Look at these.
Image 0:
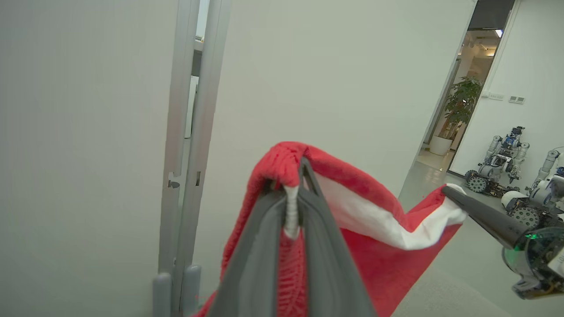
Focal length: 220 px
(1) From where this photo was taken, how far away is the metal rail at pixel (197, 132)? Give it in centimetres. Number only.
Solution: 43
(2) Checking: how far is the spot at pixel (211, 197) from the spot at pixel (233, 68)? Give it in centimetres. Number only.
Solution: 29
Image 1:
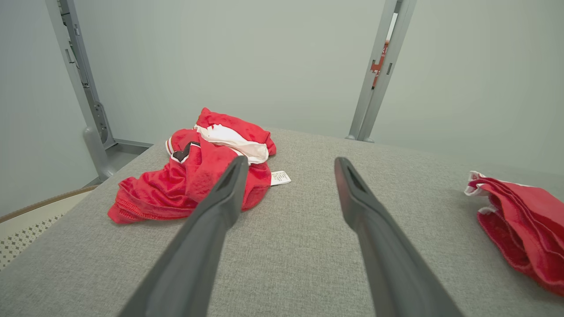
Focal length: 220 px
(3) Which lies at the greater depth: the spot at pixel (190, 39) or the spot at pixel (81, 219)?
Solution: spot at pixel (190, 39)
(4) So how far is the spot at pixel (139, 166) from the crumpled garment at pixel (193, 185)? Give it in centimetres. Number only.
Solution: 19
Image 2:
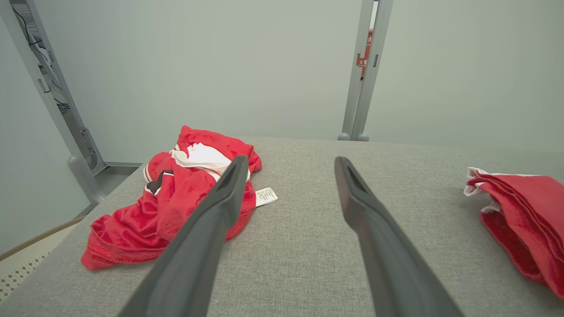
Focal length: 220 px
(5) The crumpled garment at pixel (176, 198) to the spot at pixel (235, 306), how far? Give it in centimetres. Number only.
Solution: 11
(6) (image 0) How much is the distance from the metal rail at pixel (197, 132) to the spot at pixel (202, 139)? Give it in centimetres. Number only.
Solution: 2
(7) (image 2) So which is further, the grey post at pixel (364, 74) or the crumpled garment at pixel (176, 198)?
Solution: grey post
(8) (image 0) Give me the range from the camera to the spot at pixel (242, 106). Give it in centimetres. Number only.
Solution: 46
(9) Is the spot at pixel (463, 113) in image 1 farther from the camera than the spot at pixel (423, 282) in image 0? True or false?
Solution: true
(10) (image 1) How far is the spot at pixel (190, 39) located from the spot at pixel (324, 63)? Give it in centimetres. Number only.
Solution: 43
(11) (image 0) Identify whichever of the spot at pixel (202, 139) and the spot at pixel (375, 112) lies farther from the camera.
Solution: spot at pixel (375, 112)
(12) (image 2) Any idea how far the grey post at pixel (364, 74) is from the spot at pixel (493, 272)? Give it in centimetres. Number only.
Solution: 58
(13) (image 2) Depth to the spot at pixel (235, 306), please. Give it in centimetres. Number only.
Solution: 19
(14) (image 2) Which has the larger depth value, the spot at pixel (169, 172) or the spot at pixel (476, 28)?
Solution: spot at pixel (476, 28)
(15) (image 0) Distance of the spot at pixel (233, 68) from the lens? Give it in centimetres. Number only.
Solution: 42
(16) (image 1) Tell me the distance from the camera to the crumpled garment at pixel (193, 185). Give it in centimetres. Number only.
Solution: 21
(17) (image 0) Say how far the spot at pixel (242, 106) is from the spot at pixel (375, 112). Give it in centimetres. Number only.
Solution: 46
